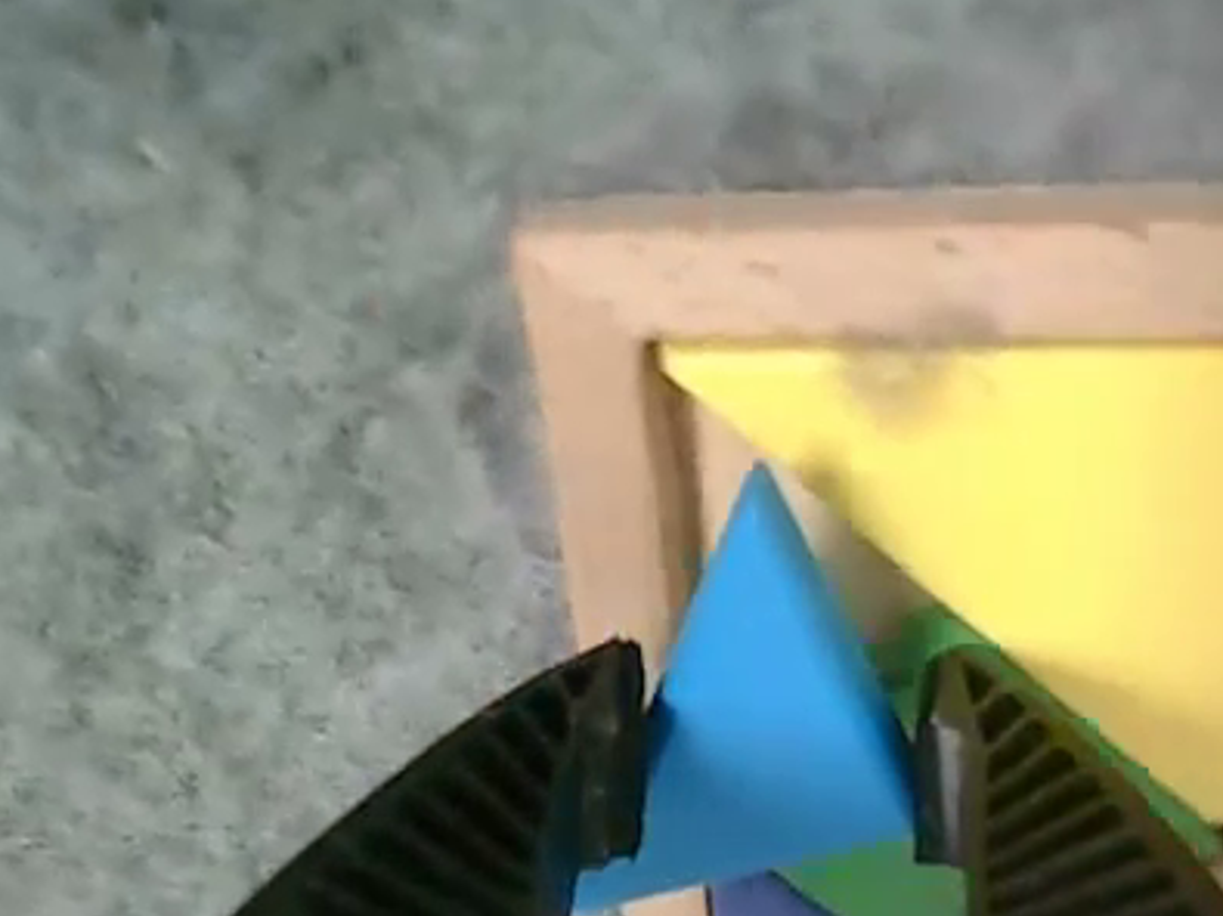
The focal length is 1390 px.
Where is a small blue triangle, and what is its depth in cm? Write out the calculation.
Position in the image: (775, 772)
Edges: (661, 684), (908, 783)
Size in pixels = √((908 - 661)² + (783 - 684)²) = 266 px
Actual size ≈ 2.3 cm
Distance from the camera = focal length × actual size / size in pixels = 1390 × 2.3 / 266 = 12.0 cm
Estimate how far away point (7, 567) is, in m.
0.152
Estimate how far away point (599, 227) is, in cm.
11.9
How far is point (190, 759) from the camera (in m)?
0.163
